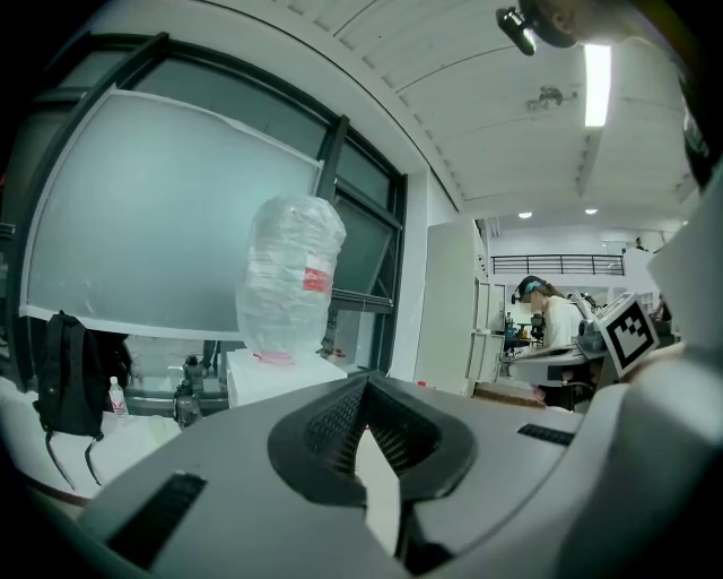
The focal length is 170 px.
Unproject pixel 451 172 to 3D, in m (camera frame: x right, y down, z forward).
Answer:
(1.187, -1.616, 1.896)

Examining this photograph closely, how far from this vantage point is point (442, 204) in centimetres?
186.6

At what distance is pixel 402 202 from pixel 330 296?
1652 millimetres

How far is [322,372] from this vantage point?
1.476 feet

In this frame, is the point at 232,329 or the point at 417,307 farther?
the point at 417,307

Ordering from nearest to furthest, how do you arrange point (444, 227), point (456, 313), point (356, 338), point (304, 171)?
point (304, 171) → point (456, 313) → point (444, 227) → point (356, 338)

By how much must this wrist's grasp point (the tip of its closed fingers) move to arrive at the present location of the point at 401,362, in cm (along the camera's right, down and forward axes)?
(33.6, 59.0, 135.6)

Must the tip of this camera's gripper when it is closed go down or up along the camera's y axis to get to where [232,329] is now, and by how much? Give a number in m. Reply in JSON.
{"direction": "down", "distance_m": 0.150}

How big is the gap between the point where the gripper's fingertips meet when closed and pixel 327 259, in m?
0.398

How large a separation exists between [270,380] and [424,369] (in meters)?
1.286

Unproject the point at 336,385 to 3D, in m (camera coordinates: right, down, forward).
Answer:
(-0.016, 0.056, 0.094)

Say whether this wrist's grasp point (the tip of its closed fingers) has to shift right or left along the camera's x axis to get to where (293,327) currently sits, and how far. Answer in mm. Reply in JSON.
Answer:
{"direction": "left", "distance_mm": 178}

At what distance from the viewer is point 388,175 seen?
68.67 inches

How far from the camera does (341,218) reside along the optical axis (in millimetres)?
1294

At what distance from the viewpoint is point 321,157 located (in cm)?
112.6

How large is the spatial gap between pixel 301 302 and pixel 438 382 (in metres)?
1.307

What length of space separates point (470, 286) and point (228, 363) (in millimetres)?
1458

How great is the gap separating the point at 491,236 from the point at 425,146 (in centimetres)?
658.0

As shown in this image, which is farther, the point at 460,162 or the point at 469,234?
the point at 460,162

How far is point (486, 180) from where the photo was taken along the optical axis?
184.3 cm

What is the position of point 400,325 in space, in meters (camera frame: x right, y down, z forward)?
(0.341, 0.312, 1.548)

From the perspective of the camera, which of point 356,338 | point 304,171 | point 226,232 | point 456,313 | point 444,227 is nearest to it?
point 226,232

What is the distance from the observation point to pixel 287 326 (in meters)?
0.384

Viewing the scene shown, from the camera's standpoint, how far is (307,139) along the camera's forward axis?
1052mm

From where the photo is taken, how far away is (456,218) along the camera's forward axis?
7.667 feet

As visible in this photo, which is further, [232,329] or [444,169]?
[444,169]
